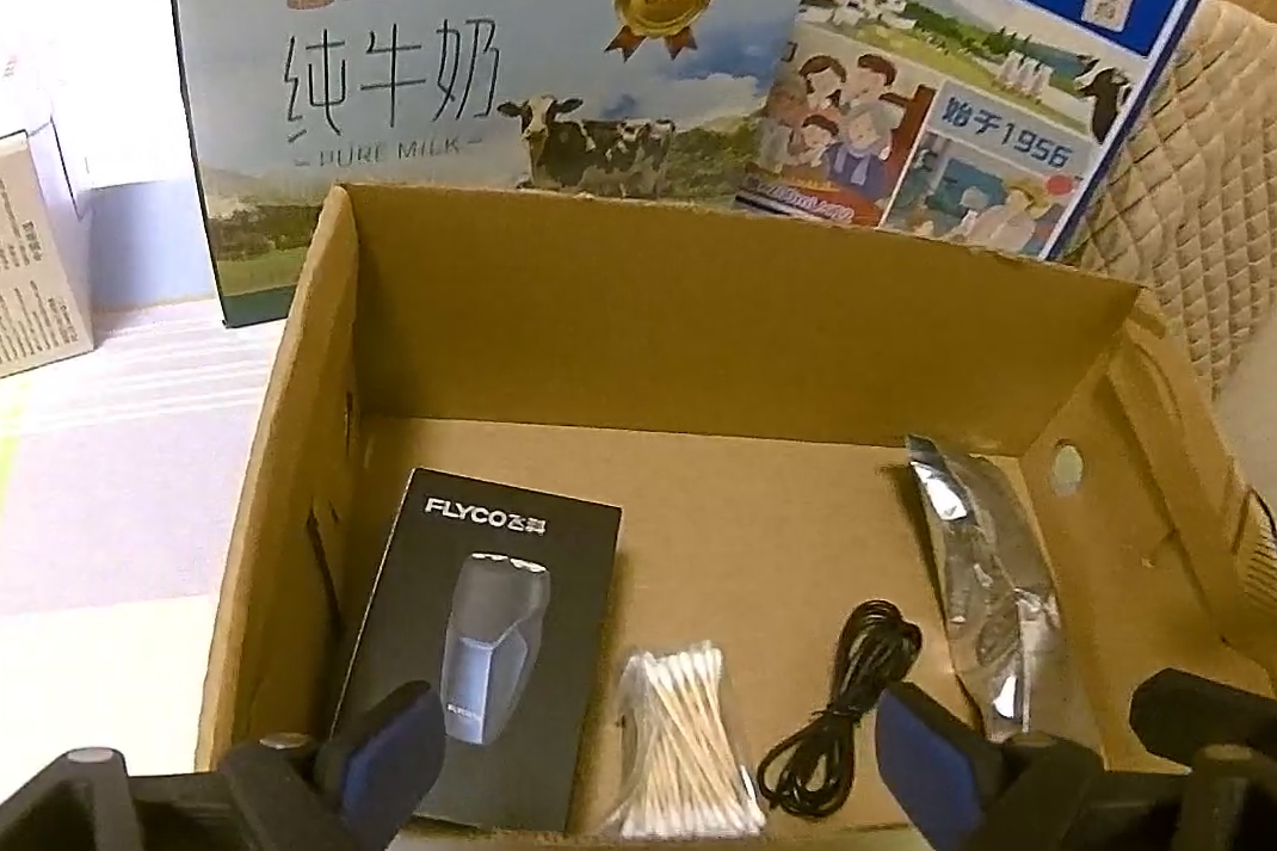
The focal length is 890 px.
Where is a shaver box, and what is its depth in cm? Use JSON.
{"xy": [492, 581], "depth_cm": 29.8}
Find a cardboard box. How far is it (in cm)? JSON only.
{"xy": [571, 17], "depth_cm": 33.4}
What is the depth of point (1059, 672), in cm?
31.2
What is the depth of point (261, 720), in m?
0.203
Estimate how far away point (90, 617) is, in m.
0.301
